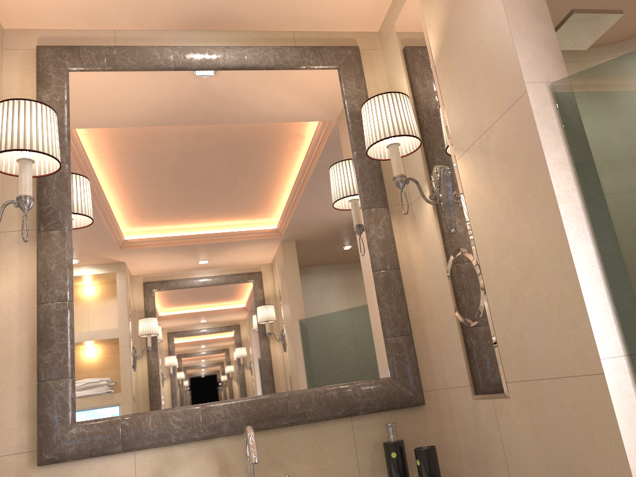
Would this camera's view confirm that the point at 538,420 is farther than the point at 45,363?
No

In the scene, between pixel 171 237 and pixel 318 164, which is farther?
pixel 318 164

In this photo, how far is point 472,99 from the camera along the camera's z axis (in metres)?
1.51

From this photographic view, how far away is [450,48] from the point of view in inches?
63.2

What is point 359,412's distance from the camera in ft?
5.53

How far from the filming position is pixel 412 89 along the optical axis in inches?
73.9

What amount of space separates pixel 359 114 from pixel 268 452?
1.17 meters

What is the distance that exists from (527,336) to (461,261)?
0.35 meters

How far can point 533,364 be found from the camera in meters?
1.33

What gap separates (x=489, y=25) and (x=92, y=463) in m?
1.58

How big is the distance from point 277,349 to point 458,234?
2.13 feet

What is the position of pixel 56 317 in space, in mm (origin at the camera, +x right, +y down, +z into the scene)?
(-753, 228, 1584)

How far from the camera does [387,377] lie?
1.74 metres

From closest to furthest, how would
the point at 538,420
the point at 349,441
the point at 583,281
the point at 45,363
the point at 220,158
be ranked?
the point at 583,281 → the point at 538,420 → the point at 45,363 → the point at 349,441 → the point at 220,158

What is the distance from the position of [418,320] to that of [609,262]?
241 cm

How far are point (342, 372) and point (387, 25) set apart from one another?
128 cm

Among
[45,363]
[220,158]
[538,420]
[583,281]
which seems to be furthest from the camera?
[220,158]

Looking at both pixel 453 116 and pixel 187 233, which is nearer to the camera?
pixel 453 116

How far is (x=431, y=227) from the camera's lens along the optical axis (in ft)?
5.97

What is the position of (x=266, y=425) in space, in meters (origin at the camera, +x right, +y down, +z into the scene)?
(-0.15, 0.55, 1.62)

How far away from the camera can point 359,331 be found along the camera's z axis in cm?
177

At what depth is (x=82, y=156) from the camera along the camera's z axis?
5.77 ft

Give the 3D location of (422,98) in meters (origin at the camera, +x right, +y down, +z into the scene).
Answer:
(0.34, -0.46, 1.80)
